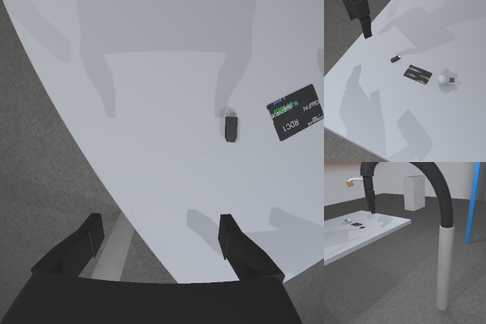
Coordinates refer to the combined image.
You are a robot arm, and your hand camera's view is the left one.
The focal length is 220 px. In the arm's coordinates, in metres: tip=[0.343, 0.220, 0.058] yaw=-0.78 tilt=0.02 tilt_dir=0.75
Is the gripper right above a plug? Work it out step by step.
Plug: at (231, 127)
Spot straight below the gripper: (164, 179)
Gap right in the image ≈ 0.082 m
Gap up in the image ≈ 0.070 m
Image right, in the arm's axes = (cos(yaw), sin(yaw)) = (cos(-0.78), sin(-0.78)) = (0.711, -0.703)
Image up, in the arm's axes = (-sin(yaw), cos(yaw)) = (0.703, 0.711)
Move = gap right × image right + gap up × image up = 0.082 × (0.711, -0.703) + 0.070 × (0.703, 0.711) = (0.108, -0.008) m
Target = tip + move = (0.343, 0.220) + (0.108, -0.008) = (0.451, 0.212) m
Length of the move = √(0.108² + (-0.008)²) = 0.108 m
Lined up (within 0.02 m)? 0.108 ≥ 0.02, so no
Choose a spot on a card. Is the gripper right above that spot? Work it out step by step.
Card: at (295, 112)
Spot straight below the gripper: (164, 179)
Gap right in the image ≈ 0.181 m
Gap up in the image ≈ 0.097 m
Image right, in the arm's axes = (cos(yaw), sin(yaw)) = (cos(-0.78), sin(-0.78)) = (0.711, -0.703)
Image up, in the arm's axes = (-sin(yaw), cos(yaw)) = (0.703, 0.711)
Move = gap right × image right + gap up × image up = 0.181 × (0.711, -0.703) + 0.097 × (0.703, 0.711) = (0.197, -0.058) m
Target = tip + move = (0.343, 0.220) + (0.197, -0.058) = (0.540, 0.162) m
Length of the move = √(0.197² + (-0.058)²) = 0.205 m
Lined up (within 0.02 m)? 0.205 ≥ 0.02, so no
